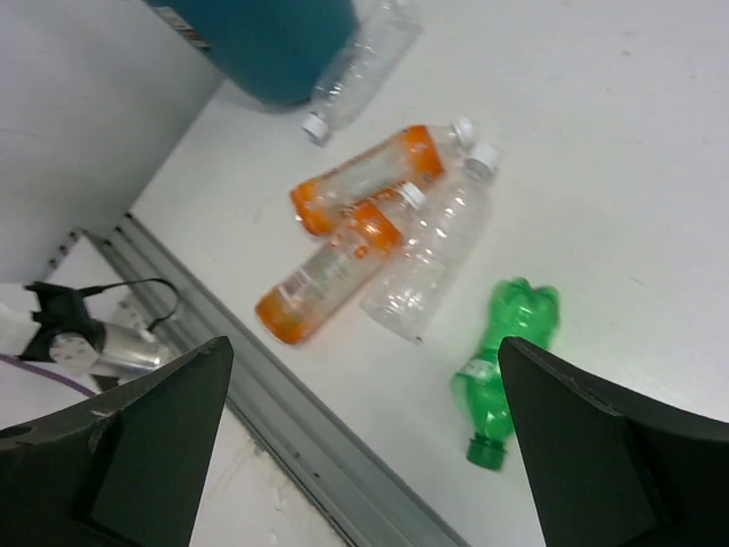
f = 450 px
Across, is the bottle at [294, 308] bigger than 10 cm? no
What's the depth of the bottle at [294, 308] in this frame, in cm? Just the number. 46.6
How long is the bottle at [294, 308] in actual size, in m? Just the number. 0.214
